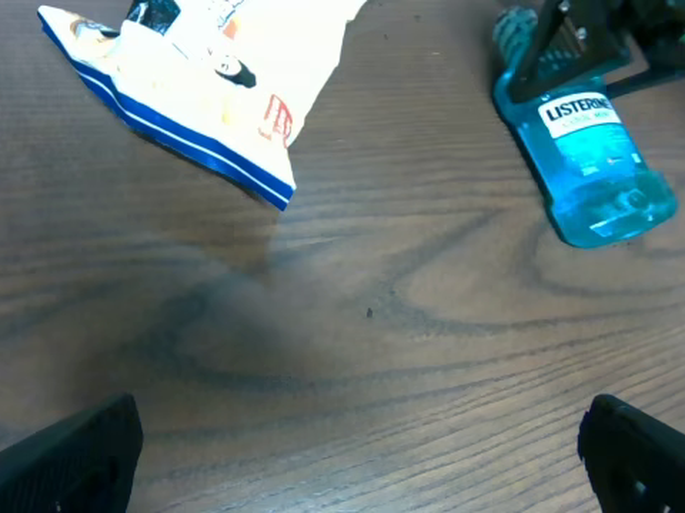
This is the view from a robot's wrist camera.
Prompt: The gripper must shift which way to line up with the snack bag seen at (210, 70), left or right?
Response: left

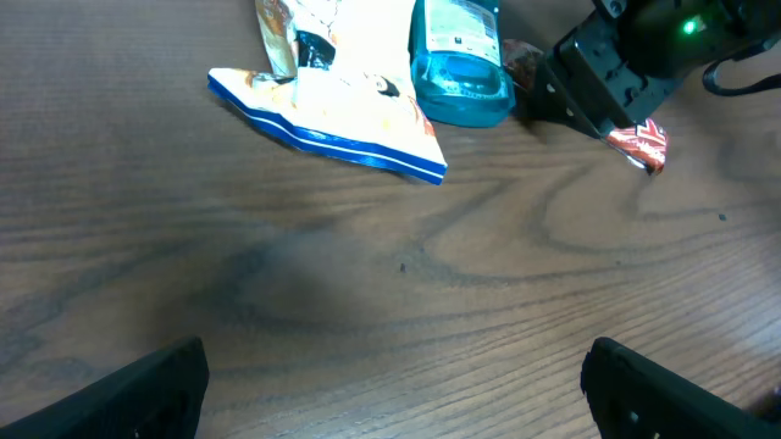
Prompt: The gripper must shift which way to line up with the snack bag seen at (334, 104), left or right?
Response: left

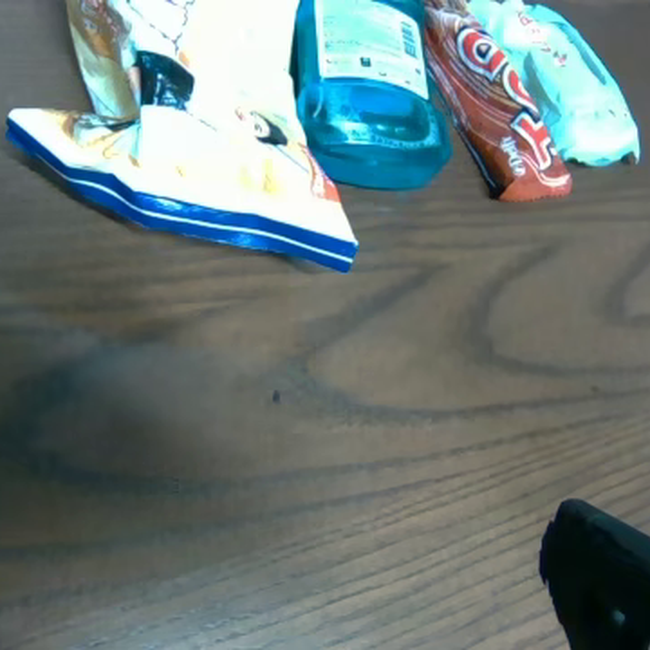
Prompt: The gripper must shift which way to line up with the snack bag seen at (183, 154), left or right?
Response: left

